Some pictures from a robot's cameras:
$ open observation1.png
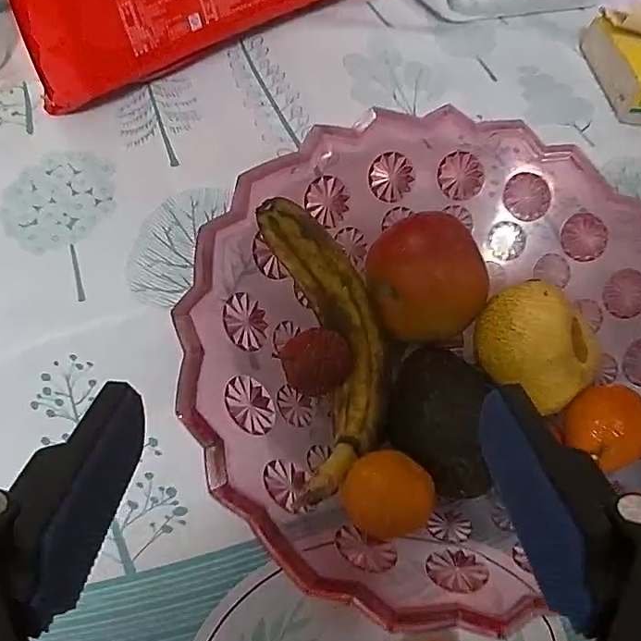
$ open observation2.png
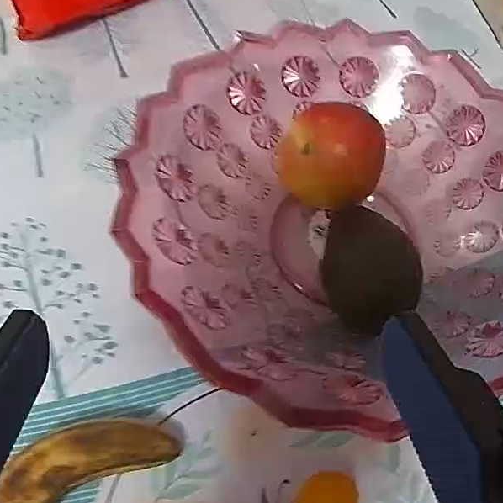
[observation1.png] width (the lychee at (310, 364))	33 millimeters
